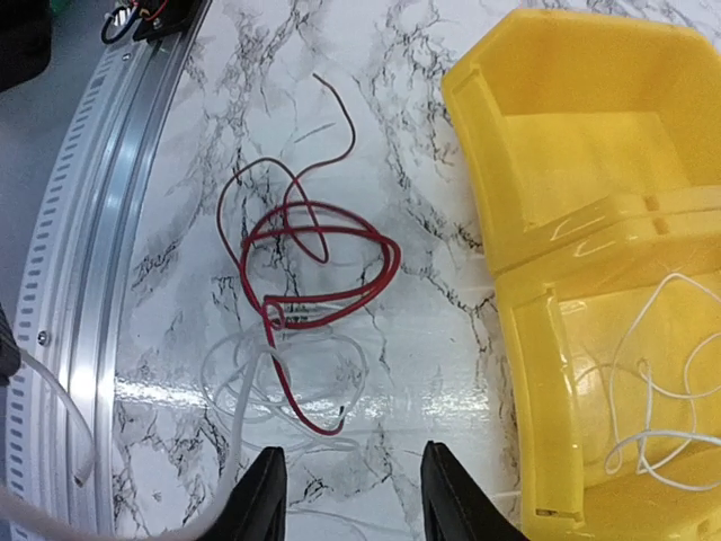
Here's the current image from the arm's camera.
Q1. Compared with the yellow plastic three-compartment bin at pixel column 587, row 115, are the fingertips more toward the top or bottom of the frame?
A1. Bottom.

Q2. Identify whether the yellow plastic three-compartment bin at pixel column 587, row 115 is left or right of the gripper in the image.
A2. Right.

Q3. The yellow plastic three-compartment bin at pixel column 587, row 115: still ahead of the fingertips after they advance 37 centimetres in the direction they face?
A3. No.

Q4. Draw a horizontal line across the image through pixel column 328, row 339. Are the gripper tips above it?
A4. No.

